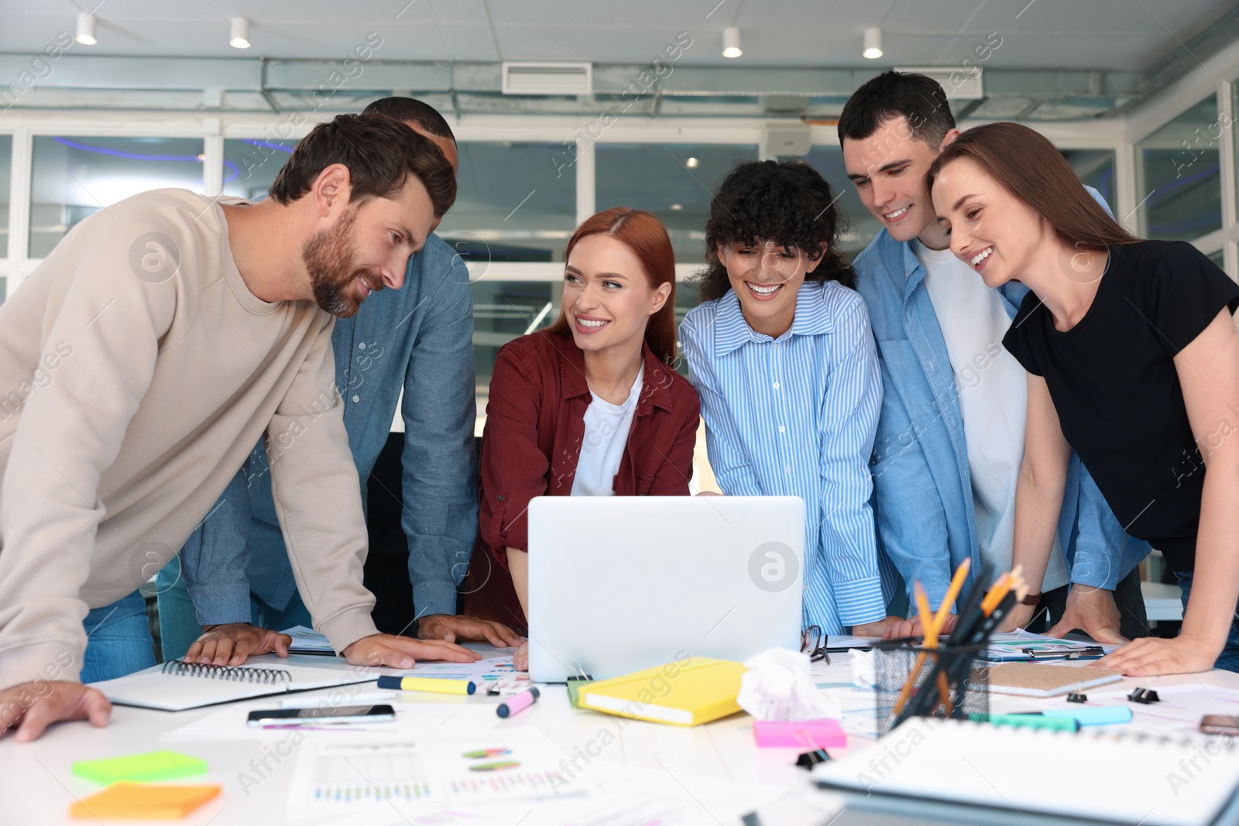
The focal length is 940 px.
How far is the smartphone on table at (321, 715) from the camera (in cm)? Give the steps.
Edges: (247, 719), (394, 711)
True span ≈ 17.2 cm
Apparent span = sqrt((394 - 247)^2 + (719 - 711)^2) = 147 px
Distance from the camera = focal length * true span / apparent span = 940 * 17.2 / 147 = 110.0 cm
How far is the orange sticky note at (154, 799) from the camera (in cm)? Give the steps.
Edges: (77, 800), (211, 799)
True span ≈ 10.8 cm
Apparent span = sqrt((211 - 77)^2 + (800 - 799)^2) = 134 px
Distance from the camera = focal length * true span / apparent span = 940 * 10.8 / 134 = 75.8 cm
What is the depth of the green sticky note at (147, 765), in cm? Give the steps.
Edges: (78, 776), (202, 759)
True span ≈ 11.6 cm
Apparent span = sqrt((202 - 78)^2 + (776 - 759)^2) = 125 px
Distance from the camera = focal length * true span / apparent span = 940 * 11.6 / 125 = 87.2 cm
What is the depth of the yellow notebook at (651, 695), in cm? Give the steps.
Edges: (578, 690), (739, 690)
True span ≈ 19.4 cm
Apparent span = 739 - 578 = 161 px
Distance from the camera = focal length * true span / apparent span = 940 * 19.4 / 161 = 113.3 cm
